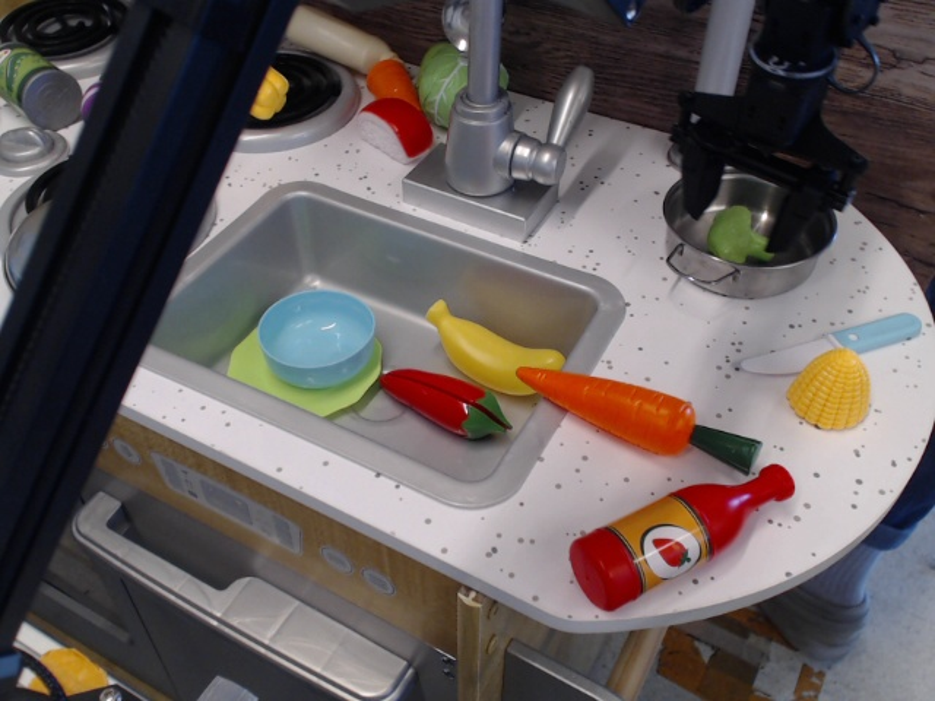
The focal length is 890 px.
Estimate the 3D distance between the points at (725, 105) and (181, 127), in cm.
37.3
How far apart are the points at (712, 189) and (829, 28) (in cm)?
12.8
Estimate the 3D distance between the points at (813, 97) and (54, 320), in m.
0.390
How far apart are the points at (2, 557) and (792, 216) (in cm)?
40.7
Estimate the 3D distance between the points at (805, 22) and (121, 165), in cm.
34.3
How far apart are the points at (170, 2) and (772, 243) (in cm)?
39.6
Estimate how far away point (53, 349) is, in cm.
16.6
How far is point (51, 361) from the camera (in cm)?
16.7
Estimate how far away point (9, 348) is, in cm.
17.3
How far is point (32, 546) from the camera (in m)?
0.185
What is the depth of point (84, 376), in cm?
17.4
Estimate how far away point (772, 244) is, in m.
0.489
